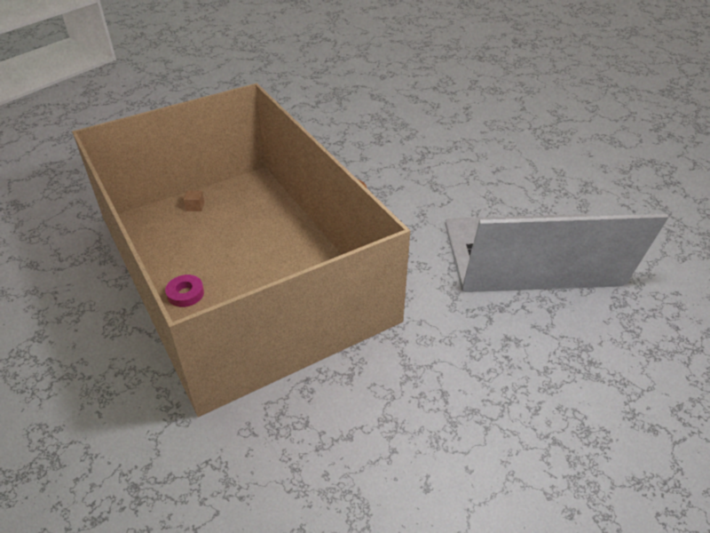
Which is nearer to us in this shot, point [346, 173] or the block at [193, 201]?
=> Point [346, 173].
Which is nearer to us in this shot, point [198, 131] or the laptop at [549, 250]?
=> The laptop at [549, 250].
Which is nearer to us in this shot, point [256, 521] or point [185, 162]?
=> Point [256, 521].
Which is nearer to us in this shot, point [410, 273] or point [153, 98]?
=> Point [410, 273].
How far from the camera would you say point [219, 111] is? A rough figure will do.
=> 1.4m.
